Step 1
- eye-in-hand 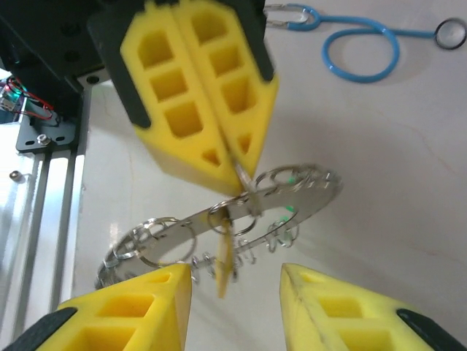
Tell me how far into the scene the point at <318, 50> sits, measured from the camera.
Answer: Approximately 43.6 cm
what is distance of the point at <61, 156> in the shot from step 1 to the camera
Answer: Approximately 34.1 cm
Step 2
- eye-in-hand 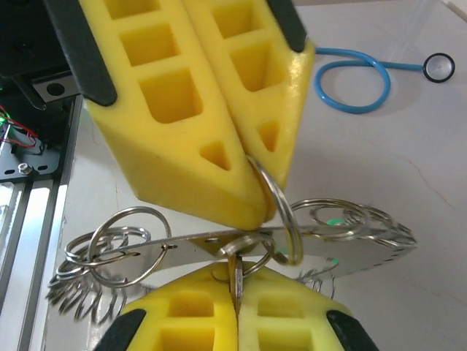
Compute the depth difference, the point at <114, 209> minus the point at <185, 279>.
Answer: Approximately 22.8 cm
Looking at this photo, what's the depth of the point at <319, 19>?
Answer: Approximately 54.6 cm
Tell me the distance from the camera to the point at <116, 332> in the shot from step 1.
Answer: Approximately 5.9 cm
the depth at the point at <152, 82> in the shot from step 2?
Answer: Approximately 5.6 cm
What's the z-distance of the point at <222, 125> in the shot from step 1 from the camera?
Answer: Approximately 9.3 cm
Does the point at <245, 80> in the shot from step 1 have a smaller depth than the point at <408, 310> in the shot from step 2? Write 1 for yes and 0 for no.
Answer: 1
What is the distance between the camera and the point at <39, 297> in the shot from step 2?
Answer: Approximately 25.5 cm
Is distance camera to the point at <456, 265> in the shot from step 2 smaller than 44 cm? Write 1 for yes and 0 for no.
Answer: 1
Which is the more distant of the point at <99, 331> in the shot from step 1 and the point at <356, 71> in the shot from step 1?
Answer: The point at <356, 71> in the shot from step 1
